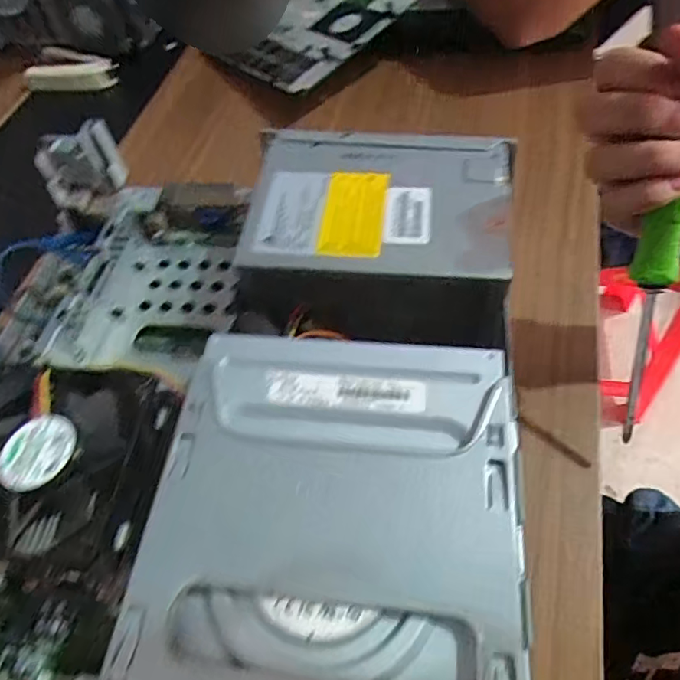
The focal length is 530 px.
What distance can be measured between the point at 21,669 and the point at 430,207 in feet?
1.048

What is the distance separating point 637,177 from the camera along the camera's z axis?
239 millimetres

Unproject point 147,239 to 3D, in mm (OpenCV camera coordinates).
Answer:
(-149, -78, 413)

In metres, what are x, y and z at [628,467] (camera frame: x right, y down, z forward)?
(0.578, 0.256, 1.072)

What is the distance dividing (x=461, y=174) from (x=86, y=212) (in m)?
0.280

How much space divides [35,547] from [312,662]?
0.154 metres

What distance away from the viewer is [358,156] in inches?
13.18

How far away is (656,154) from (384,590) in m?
0.213

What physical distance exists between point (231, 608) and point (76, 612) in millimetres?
131

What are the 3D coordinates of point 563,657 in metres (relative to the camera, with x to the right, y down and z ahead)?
(0.109, 0.154, 0.259)

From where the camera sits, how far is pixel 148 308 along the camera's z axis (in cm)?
37.9

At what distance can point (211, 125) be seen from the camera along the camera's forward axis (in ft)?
1.853

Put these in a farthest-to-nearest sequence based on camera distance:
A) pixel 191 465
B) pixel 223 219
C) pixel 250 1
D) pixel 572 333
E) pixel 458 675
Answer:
pixel 250 1
pixel 223 219
pixel 572 333
pixel 191 465
pixel 458 675

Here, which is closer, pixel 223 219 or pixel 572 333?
pixel 572 333

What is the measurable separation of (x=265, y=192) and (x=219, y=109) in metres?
0.288

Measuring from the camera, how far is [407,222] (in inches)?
11.86

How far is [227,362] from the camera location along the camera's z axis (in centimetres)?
26.4

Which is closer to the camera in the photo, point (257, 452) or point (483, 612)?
point (483, 612)

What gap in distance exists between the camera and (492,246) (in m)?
0.288

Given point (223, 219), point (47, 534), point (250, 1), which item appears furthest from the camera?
point (250, 1)

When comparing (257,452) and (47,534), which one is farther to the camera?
(47,534)

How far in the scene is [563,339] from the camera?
35.9cm

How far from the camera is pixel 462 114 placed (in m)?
0.536
